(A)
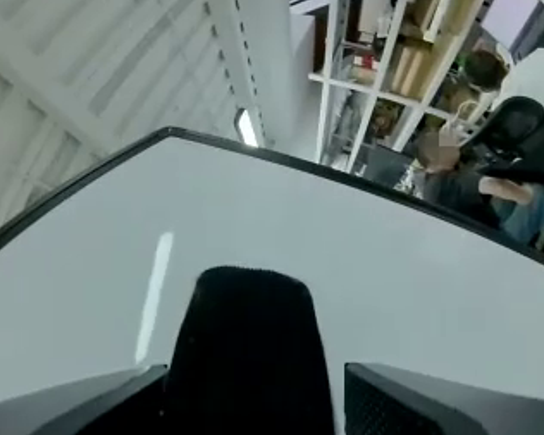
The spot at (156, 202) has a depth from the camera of 0.2 m.
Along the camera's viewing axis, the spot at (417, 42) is 1.6 m out.
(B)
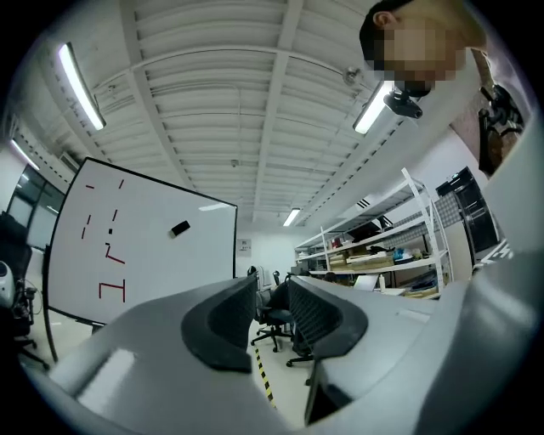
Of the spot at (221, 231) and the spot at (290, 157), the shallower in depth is the spot at (221, 231).
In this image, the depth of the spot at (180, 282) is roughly 0.6 m.
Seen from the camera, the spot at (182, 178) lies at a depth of 2.1 m.
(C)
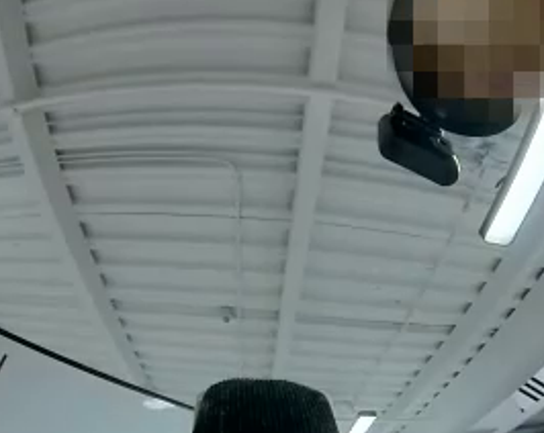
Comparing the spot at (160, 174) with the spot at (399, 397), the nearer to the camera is the spot at (160, 174).
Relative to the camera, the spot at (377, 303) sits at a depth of 2.3 m.
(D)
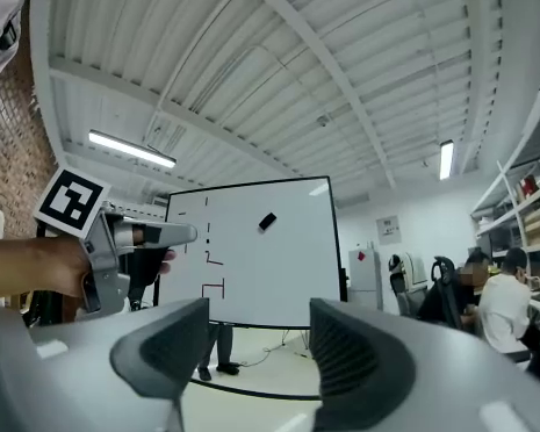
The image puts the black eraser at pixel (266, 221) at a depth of 1.1 m.
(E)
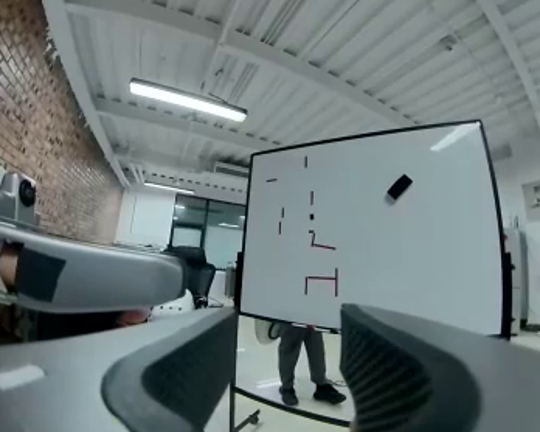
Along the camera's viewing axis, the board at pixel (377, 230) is 0.9 m out.
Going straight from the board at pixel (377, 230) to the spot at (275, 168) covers 0.6 m.
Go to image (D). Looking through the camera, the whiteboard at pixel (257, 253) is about 1.0 m away.
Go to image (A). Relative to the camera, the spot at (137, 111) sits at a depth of 1.7 m.
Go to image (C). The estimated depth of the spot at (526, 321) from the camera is 2.1 m.
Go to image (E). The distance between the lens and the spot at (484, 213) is 0.7 m.
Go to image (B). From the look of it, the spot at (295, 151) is 2.0 m from the camera.
